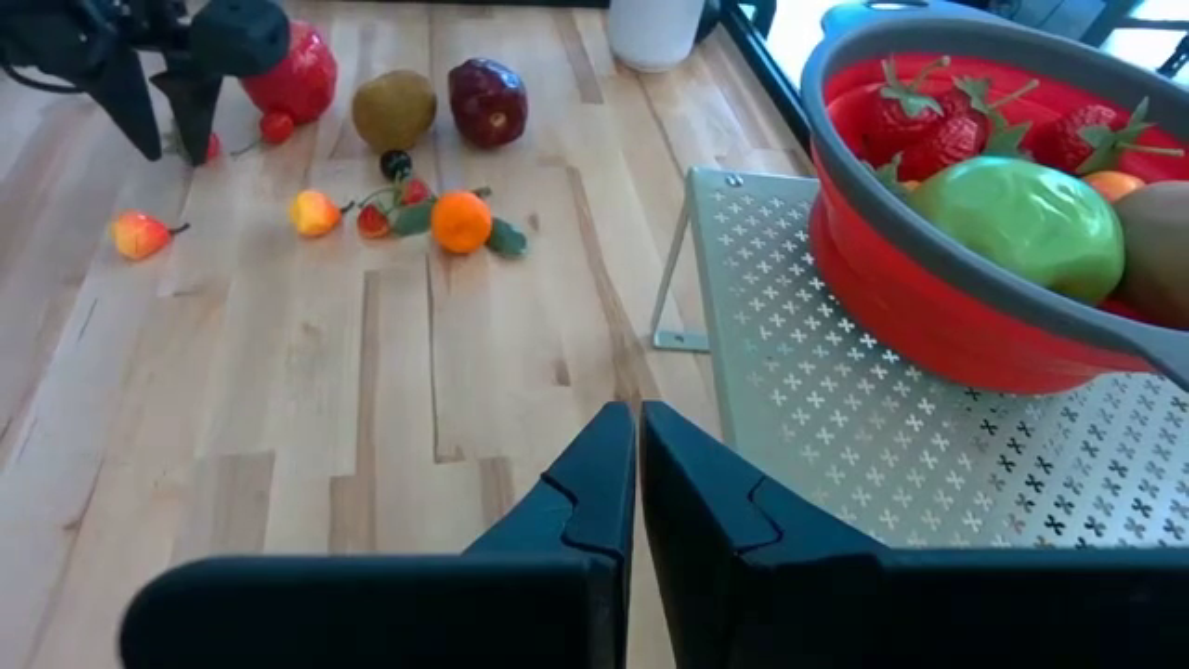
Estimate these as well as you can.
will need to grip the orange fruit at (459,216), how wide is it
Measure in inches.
Approximately 1.6 in
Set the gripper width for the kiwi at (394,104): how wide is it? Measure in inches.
Approximately 2.7 in
